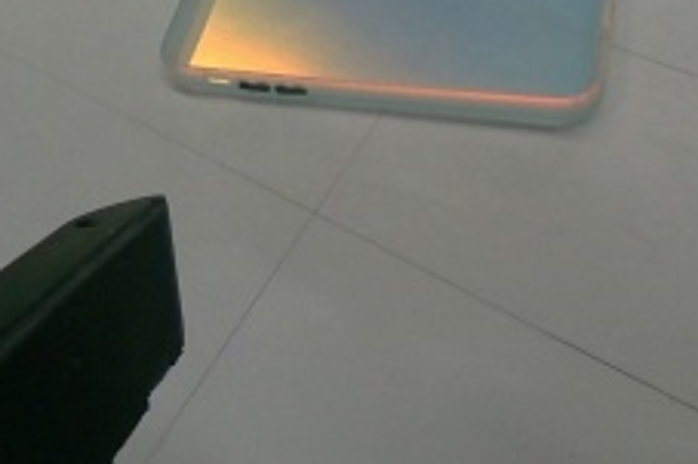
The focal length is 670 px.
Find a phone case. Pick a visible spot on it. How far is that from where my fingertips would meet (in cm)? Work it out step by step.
Where the fingertips would meet: at (494, 225), depth ≈ 11.2 cm
Phone case: at (425, 16), depth ≈ 23.0 cm
Ahead = object depth − fingertip depth = 23.0 − 11.2 = 11.8 cm
Right of the fingertips ≈ -1.4 cm
Down from the fingertips ≈ -6.5 cm
Straight-line distance = √(ahead² + right² + down²) = √(11.8² + (-1.4)² + (-6.5)²) = 13.5 cm
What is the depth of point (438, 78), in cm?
21.9
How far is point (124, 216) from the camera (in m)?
0.083
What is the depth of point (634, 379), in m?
0.171
